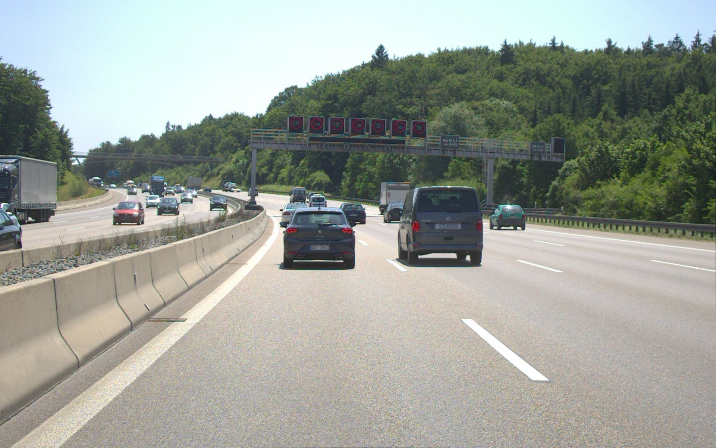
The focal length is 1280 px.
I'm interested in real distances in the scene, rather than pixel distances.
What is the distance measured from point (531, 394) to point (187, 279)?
1201 centimetres

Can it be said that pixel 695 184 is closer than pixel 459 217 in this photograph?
No

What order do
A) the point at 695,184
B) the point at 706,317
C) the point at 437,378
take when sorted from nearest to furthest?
the point at 437,378, the point at 706,317, the point at 695,184

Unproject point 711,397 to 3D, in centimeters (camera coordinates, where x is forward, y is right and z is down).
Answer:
(1017, 283, 140)

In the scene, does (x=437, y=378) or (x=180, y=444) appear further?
(x=437, y=378)

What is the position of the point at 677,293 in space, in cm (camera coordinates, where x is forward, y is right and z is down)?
(2192, 551, 126)

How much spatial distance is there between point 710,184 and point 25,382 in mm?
67132

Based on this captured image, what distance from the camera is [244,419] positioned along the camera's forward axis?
897cm

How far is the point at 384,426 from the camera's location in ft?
28.7

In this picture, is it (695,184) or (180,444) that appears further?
(695,184)

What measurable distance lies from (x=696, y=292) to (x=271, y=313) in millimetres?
8359

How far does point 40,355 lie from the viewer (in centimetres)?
1024

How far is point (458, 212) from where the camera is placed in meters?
30.4

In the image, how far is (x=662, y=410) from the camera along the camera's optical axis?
9.54m

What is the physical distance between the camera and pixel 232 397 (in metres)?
10.1

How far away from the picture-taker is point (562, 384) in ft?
35.3

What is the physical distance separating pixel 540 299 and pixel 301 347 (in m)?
7.71

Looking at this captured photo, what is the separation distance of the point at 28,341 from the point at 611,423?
4.51m

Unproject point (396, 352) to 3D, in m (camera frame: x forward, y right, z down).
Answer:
(13.10, 0.42, 1.35)

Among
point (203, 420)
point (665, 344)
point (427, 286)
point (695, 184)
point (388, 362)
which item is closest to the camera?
point (203, 420)

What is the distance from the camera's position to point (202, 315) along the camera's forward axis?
17105 millimetres

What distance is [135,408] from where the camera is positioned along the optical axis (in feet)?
31.1

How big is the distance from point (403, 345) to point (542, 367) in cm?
235
